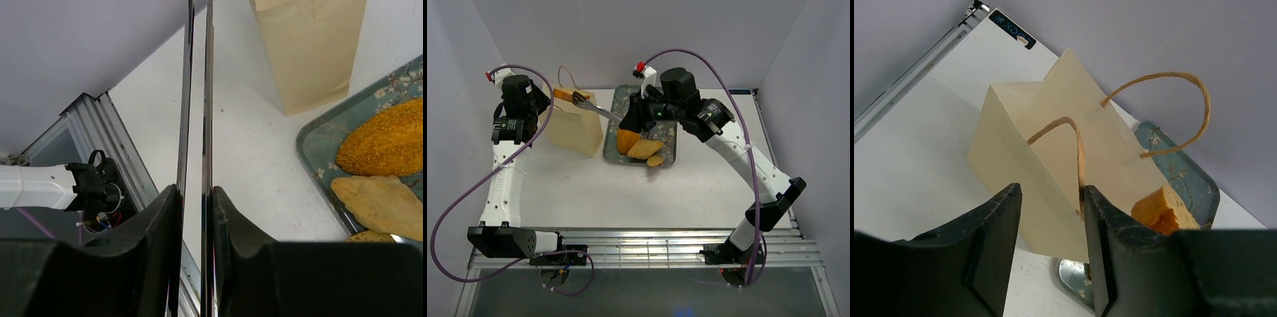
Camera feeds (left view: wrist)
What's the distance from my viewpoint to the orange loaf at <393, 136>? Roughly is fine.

390 mm

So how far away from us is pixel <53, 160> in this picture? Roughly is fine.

725 mm

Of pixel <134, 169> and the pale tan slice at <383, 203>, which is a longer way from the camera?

Pixel <134, 169>

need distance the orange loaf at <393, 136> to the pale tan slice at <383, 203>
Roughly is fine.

96 mm

